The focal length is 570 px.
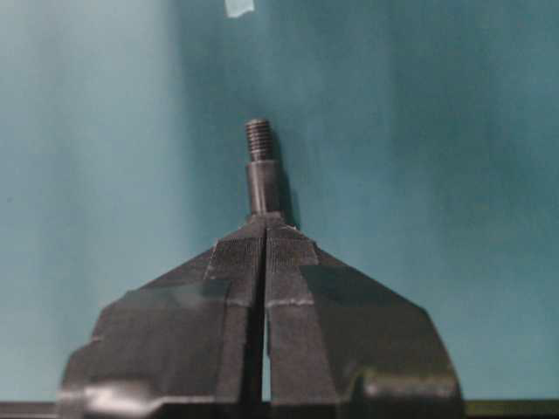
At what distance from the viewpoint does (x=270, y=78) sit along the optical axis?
24.2 cm

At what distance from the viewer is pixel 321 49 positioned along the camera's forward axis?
240 millimetres

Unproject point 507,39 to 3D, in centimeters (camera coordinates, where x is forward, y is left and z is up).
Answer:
(23.6, -9.6, 7.4)

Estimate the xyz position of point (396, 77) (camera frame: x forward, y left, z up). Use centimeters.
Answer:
(24.0, -5.1, 5.9)

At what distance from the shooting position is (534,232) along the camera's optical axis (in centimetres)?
24.4

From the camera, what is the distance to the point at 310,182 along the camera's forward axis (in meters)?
0.24

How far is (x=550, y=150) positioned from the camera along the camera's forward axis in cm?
24.0

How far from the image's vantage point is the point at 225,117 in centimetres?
24.4

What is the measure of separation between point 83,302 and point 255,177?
98 millimetres

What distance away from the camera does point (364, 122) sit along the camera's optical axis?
242 mm

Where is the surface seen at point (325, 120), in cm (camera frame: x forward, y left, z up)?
(24.3, -2.1, 4.2)

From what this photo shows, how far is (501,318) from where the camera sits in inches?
9.78

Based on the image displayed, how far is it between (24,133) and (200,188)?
0.08 m

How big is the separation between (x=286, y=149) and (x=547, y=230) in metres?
0.12

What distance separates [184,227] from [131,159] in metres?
0.04

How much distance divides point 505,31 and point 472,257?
96 millimetres

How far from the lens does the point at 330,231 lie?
0.25 metres

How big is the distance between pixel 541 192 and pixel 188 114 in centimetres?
15.5
